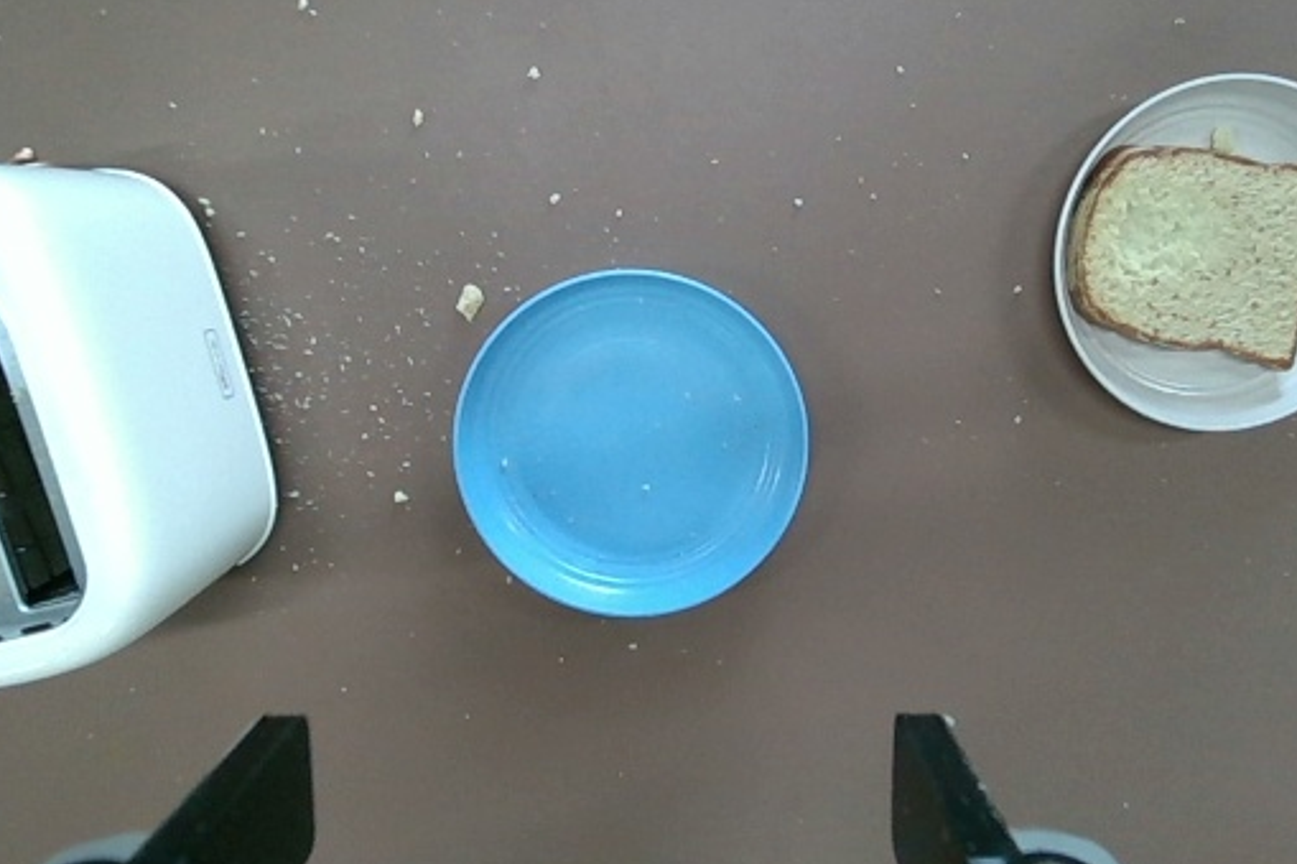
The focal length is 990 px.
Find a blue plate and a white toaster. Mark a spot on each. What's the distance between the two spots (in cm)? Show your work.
Blue plate: at (628, 409), depth: about 56.5 cm
White toaster: at (44, 307), depth: about 39.9 cm
Gap across the image: about 23.6 cm
Depth gap = 56.5 - 39.9 = 16.6 cm
Distance = sqrt(gap across the image^2 + depth gap^2) = sqrt(23.6^2 + 16.6^2) = 28.9 cm
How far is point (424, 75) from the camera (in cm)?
54.3
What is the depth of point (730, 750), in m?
0.601
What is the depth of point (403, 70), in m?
0.542
